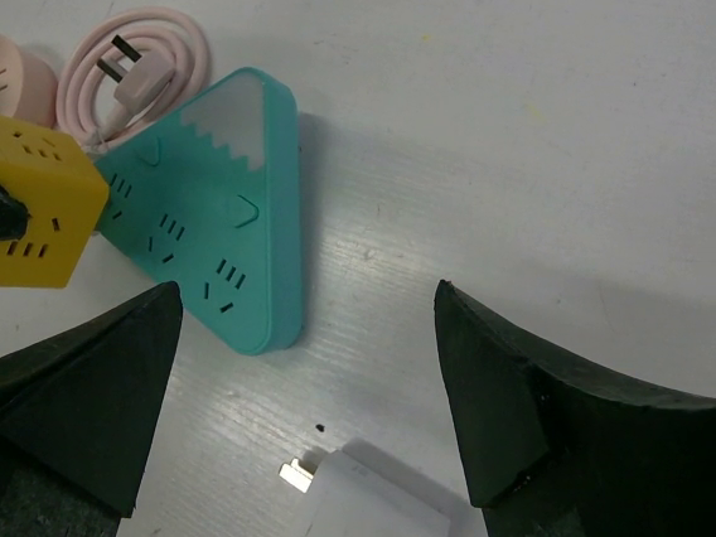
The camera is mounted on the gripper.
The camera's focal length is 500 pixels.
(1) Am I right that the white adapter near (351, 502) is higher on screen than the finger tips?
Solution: nope
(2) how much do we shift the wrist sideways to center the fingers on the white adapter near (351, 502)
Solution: 0.7in to the right
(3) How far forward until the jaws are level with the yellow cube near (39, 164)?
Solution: ~2.8in
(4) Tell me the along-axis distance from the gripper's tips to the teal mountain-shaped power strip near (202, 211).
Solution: ~3.1in
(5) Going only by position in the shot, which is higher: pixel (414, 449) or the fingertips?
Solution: the fingertips
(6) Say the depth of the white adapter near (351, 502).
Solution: ~7.6in
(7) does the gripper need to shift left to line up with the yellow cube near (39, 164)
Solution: yep
